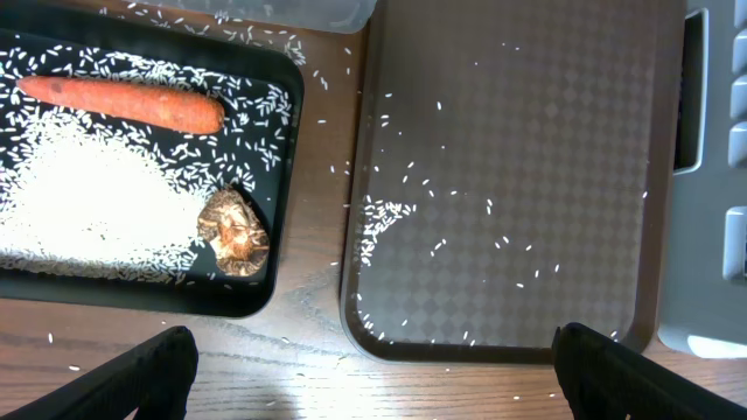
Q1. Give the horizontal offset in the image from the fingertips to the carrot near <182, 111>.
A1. I'd say 5.2 in to the left.

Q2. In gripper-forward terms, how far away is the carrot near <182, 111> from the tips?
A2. 7.6 in more.

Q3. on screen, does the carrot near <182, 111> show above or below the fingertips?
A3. The carrot near <182, 111> appears above the fingertips in the photo.

